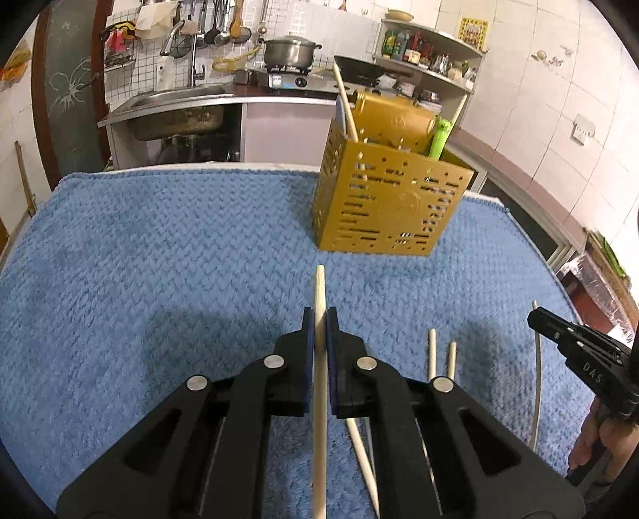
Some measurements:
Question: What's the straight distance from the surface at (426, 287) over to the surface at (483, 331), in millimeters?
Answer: The segment joining the surface at (426, 287) and the surface at (483, 331) has a length of 92 millimeters.

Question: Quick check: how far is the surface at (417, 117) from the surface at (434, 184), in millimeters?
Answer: A string stretched from the surface at (417, 117) to the surface at (434, 184) would measure 92 millimeters.

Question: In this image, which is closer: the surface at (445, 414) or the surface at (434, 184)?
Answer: Measured from the camera, the closer of the surface at (445, 414) and the surface at (434, 184) is the surface at (445, 414).

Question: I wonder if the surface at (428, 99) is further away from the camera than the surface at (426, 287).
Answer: yes

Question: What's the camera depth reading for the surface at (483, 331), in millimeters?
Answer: From the viewpoint of this photo, the surface at (483, 331) is 233 millimeters away.

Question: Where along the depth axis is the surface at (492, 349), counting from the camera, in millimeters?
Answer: Relative to the camera, the surface at (492, 349) sits at a depth of 216 millimeters.

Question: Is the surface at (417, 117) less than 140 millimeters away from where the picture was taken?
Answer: no

